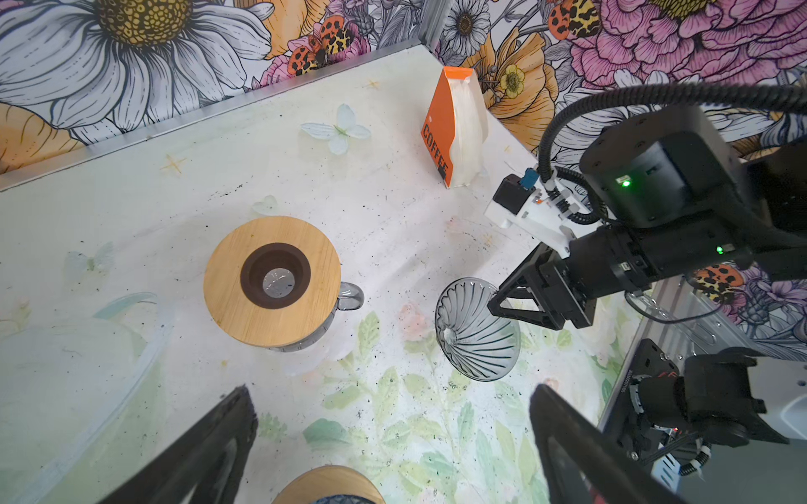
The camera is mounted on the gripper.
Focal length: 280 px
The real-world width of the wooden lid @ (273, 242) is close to one hundred eighteen millimetres.
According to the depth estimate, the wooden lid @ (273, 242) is two hundred eighty millimetres from the camera.
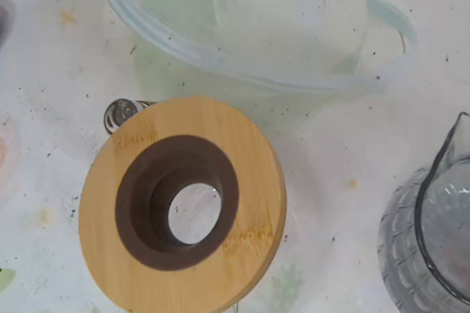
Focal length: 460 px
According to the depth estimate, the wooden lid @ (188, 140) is two hundred eighteen millimetres from the camera.
